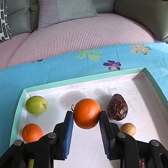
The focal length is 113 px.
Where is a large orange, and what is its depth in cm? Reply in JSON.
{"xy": [87, 113], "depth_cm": 11.5}
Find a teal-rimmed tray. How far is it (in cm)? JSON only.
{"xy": [78, 81], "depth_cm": 24.4}
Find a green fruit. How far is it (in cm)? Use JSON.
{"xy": [36, 105], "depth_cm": 20.1}
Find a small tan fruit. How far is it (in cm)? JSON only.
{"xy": [127, 128], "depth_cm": 15.7}
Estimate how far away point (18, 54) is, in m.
0.458
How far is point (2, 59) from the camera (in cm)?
50.2
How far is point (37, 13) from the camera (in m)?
0.730
